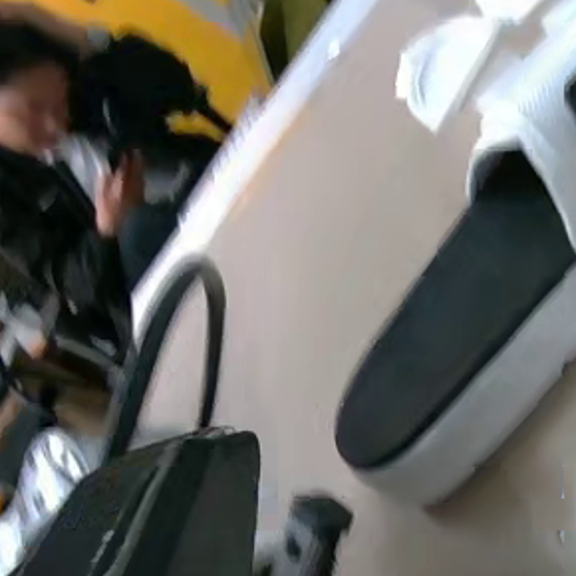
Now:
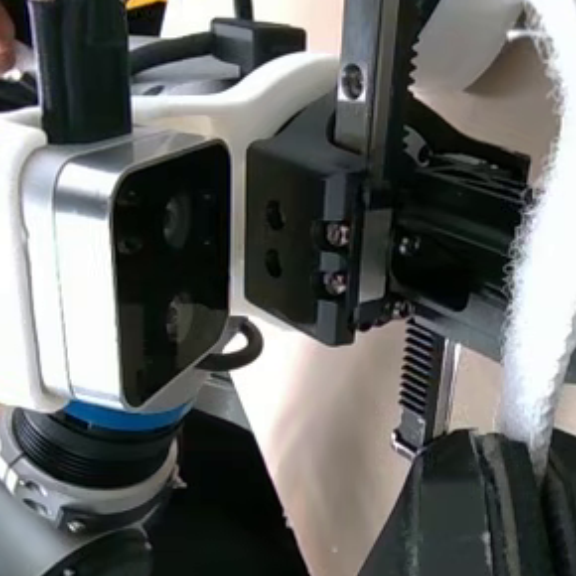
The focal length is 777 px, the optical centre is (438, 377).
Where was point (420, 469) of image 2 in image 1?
on the gripper
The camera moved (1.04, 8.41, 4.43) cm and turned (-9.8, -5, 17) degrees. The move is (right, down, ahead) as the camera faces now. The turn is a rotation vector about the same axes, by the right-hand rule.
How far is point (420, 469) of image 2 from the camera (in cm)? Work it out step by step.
In image 1: it moves with the camera, so can't triangulate
Depth by eye ≈ 7.6 cm
